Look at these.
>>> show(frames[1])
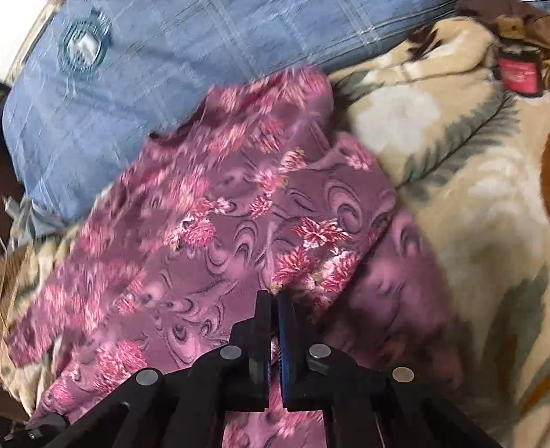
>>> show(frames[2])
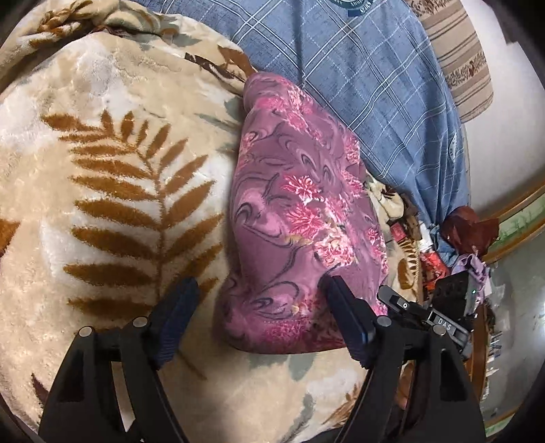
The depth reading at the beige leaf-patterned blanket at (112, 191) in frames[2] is 3.9 in.
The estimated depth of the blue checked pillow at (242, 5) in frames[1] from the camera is 10.0 in.
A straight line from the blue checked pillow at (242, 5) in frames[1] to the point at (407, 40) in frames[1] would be 8.0 in long.
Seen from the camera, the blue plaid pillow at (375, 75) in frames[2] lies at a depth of 12.0 in.
